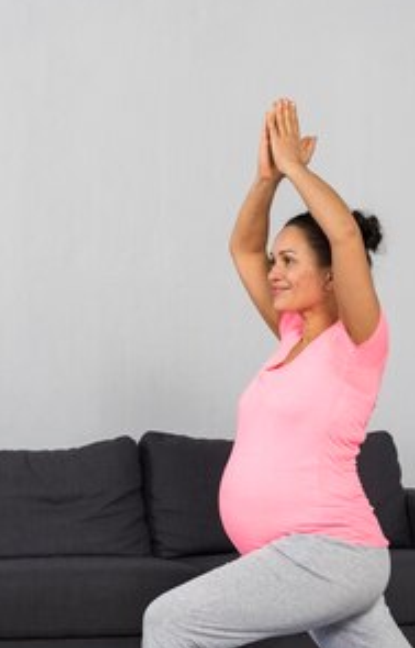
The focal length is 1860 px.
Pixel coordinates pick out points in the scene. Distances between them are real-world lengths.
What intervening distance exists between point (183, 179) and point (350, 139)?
63 centimetres

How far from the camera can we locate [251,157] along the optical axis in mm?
6272

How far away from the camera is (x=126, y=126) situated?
6147 millimetres

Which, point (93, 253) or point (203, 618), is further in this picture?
point (93, 253)

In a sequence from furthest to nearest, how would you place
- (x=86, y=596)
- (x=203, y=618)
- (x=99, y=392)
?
(x=99, y=392) → (x=86, y=596) → (x=203, y=618)

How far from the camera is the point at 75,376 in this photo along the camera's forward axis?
6061mm

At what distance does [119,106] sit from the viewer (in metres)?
6.14

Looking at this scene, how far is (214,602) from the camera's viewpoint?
3.63 metres

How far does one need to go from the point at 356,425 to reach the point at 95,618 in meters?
1.68

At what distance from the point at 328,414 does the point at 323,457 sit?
0.09m

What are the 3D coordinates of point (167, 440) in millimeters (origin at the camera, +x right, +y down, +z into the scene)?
(-123, 362, 5797)

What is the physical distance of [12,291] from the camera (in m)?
6.01

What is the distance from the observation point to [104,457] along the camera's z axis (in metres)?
5.75

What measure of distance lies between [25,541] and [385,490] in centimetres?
116

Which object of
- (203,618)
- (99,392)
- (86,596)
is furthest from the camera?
(99,392)

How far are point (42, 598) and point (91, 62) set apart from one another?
1897 mm

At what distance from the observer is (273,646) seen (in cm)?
528

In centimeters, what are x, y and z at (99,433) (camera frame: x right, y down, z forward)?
(-35, 36, 607)

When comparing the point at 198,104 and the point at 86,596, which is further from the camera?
the point at 198,104

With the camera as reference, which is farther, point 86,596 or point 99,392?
point 99,392

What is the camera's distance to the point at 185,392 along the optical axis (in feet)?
20.3

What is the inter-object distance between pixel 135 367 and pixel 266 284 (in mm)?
2200

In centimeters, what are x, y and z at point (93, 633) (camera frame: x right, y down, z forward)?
(-32, 86, 515)
